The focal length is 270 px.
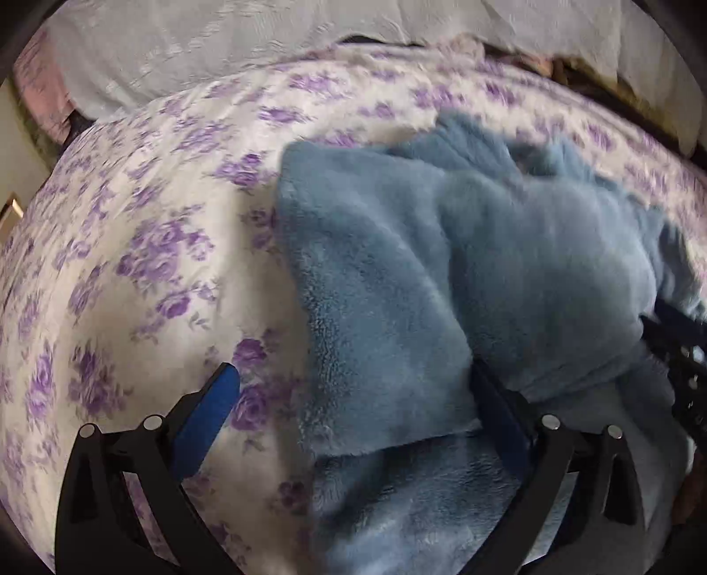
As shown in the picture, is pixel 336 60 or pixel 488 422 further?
pixel 336 60

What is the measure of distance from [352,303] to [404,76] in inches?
13.63

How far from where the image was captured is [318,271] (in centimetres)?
10.4

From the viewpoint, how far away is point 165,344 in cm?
11.6

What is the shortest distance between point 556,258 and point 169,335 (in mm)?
200

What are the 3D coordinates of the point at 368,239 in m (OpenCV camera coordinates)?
(0.007, -0.020, 0.106)

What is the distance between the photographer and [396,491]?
0.244 ft

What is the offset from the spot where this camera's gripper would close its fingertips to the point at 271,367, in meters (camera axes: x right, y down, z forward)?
(-0.035, 0.000, -0.014)

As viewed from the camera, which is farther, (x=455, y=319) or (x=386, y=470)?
(x=455, y=319)

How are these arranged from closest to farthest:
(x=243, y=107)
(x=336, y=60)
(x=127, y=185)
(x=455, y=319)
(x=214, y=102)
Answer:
(x=455, y=319) → (x=127, y=185) → (x=243, y=107) → (x=214, y=102) → (x=336, y=60)

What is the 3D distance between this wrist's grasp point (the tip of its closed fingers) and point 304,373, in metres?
0.03

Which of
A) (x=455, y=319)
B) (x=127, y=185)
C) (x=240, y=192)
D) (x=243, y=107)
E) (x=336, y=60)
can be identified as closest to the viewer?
(x=455, y=319)

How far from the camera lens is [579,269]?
0.317 feet

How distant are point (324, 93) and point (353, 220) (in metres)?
0.27

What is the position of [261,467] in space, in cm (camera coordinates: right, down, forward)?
(-3.7, 7.4, 9.3)

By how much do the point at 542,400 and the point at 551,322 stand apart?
33 millimetres

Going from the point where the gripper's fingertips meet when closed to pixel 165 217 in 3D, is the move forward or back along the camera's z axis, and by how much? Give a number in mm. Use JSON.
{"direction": "forward", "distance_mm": 29}

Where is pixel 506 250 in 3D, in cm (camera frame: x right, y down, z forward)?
(7.4, -1.9, 11.3)

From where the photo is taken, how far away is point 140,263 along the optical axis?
0.456 feet

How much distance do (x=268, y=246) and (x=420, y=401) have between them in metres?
0.12

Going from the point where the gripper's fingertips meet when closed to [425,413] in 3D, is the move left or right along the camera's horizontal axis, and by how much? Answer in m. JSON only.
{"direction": "right", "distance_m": 0.026}

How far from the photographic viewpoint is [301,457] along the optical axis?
0.09 metres

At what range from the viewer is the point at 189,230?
153 mm

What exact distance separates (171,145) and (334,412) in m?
0.33

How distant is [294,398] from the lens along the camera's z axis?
0.351 ft

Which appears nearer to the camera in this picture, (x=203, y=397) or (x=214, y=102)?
(x=203, y=397)

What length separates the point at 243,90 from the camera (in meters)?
0.28
